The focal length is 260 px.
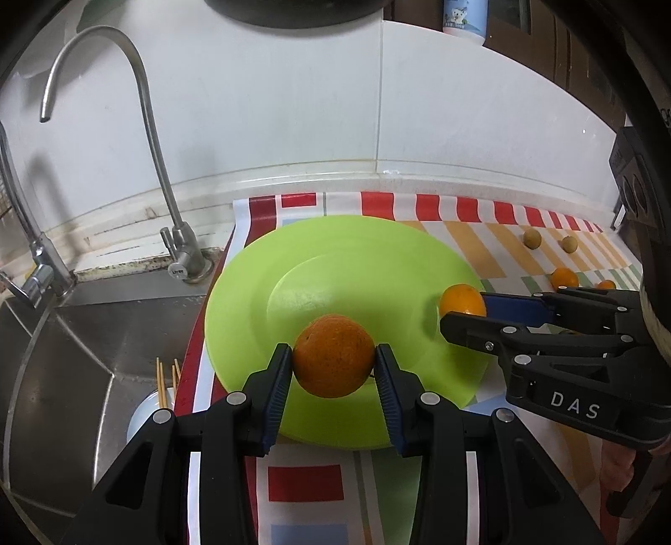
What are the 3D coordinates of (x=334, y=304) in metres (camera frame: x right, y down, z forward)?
(0.001, 0.016, 0.200)

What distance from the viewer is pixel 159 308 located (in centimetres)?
22.7

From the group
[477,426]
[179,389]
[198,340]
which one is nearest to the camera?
[477,426]

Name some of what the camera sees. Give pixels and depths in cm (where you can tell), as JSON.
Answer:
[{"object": "lime-green plate", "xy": [252, 294], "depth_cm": 19.8}, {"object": "darker orange", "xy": [334, 362], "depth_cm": 10.1}, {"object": "sink", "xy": [83, 344]}]

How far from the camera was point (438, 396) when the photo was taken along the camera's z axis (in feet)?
0.24

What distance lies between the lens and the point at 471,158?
29.0cm

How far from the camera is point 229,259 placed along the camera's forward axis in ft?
0.83

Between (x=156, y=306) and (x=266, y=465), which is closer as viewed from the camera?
(x=266, y=465)

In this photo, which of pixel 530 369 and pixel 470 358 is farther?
pixel 470 358

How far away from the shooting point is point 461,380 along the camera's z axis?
0.14 meters

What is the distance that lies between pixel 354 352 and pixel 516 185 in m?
0.40

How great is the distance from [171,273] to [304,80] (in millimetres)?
243

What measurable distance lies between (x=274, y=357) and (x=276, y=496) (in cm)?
8.6

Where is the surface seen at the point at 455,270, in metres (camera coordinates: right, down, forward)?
(0.108, -0.013, 0.209)

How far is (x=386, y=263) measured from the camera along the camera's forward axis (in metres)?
0.23

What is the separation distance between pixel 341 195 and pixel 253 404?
0.876ft

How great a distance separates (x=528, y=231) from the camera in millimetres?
263

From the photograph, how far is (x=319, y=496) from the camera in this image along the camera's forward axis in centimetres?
10.5
